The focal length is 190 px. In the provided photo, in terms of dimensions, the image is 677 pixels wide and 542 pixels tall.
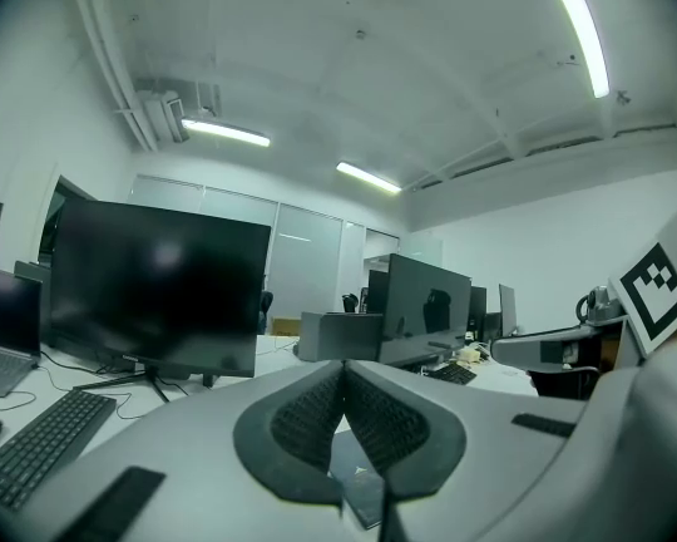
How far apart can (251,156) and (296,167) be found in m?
0.867

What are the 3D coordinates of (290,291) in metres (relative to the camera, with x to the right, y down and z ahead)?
(-0.822, 0.354, 3.180)

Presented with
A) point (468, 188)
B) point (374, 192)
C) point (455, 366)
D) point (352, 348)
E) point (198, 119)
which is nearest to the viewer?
point (352, 348)

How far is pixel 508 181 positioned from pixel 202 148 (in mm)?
5455

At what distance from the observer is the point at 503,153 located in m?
2.497

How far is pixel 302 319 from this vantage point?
0.837 meters

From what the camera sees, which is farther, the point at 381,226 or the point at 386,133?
the point at 381,226

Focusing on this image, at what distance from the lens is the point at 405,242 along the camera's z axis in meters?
4.347

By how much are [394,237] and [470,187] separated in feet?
6.578

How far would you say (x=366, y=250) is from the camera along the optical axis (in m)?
4.012

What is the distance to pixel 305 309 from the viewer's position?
3.262 meters

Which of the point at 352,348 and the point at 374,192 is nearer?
the point at 352,348

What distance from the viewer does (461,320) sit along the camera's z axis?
2.803 ft

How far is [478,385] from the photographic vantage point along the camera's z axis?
610 millimetres

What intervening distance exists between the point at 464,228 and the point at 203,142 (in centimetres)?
510.6

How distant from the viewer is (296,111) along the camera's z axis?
252.6 centimetres

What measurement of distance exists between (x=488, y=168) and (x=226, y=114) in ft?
16.398

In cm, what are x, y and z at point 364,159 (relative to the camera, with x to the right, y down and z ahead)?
(53.5, -233.6, 363.3)

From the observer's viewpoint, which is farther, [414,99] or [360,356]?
[414,99]

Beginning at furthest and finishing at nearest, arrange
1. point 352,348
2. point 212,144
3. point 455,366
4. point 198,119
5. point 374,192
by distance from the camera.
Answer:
point 374,192 > point 212,144 > point 198,119 > point 455,366 > point 352,348

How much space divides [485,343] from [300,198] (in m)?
3.411

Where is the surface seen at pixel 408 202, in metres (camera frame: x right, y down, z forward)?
(1.829, -1.801, 4.665)

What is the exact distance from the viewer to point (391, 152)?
10.844ft
